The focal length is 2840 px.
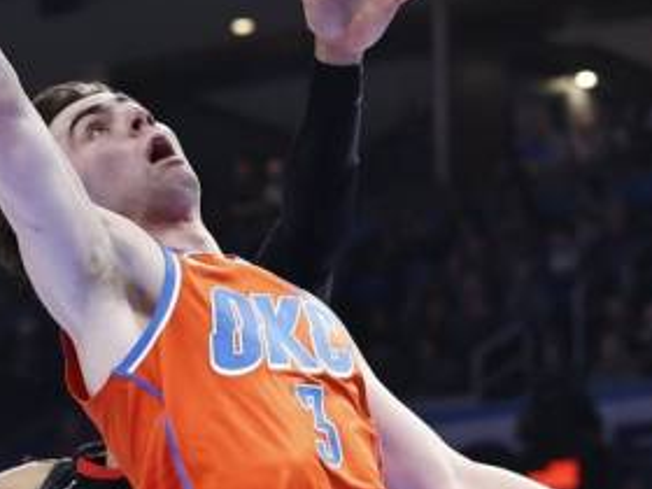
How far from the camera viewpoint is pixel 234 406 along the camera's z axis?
14.4 feet

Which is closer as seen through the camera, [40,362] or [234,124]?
[40,362]

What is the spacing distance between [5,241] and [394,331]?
17.3 m

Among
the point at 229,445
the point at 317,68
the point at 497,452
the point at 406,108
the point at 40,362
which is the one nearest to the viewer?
the point at 229,445

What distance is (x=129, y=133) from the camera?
474 cm

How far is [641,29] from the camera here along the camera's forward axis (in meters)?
26.9

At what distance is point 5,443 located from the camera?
22.8m

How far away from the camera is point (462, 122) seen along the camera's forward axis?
27.3 meters

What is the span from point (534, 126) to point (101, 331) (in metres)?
22.9

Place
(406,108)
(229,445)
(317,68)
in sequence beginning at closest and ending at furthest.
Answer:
(229,445) < (317,68) < (406,108)

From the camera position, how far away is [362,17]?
211 inches

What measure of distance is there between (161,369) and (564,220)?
19.0 m

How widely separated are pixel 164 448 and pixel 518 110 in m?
23.2

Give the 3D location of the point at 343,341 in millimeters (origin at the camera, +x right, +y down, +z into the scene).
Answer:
(29, 160, 4710)

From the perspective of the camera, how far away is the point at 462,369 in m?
21.4

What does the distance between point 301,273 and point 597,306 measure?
643 inches

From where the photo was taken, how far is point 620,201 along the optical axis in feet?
74.3

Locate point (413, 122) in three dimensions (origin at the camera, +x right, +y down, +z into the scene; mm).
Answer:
(863, -1210, 28152)

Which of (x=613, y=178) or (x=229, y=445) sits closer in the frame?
(x=229, y=445)

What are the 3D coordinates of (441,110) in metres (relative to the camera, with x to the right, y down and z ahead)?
(1.11, -1.29, 27.33)

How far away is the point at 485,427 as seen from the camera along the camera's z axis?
68.5 ft

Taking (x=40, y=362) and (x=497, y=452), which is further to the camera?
(x=40, y=362)

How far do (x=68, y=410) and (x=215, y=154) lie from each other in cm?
667
